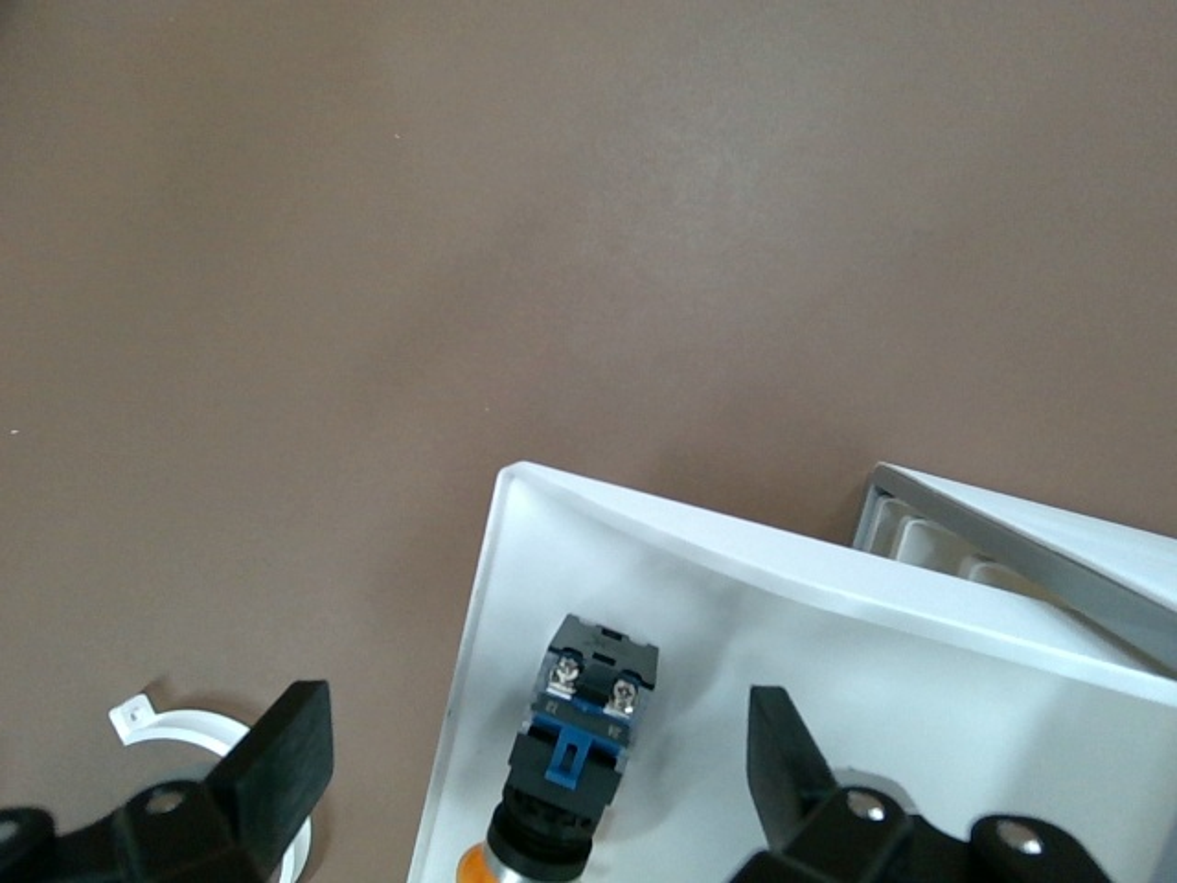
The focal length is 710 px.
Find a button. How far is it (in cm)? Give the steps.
Position in the image: (583, 720)
Endpoints: (513, 746), (616, 789)
Apparent span = √((616 - 513)² + (789 - 746)²) = 112 px
Real span ≈ 2.9 cm
Depth = focal length · real span / apparent span = 710 · 2.9 / 112 = 18.4 cm
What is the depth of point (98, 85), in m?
0.434
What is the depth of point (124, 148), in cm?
43.7
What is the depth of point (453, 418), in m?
0.432
